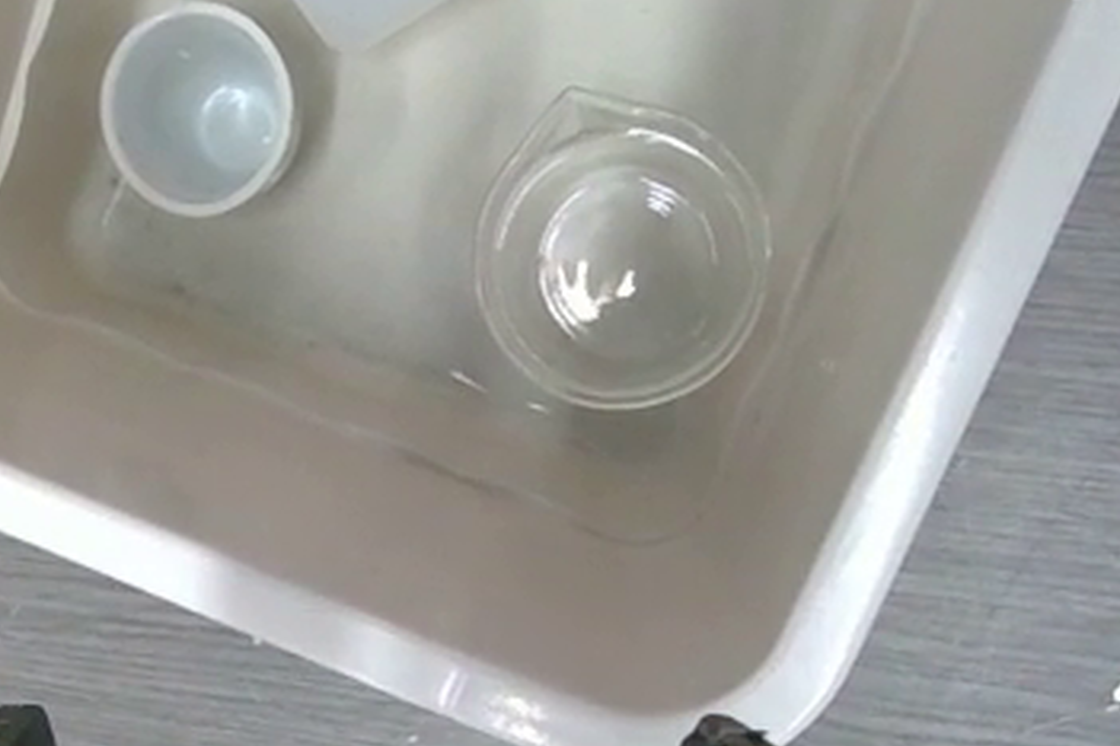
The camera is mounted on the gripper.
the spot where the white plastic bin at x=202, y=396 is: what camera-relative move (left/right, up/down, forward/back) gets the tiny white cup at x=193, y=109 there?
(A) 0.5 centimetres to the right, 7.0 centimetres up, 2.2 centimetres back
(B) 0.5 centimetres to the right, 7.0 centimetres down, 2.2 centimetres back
B
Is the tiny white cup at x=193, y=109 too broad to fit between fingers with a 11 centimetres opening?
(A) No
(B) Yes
A
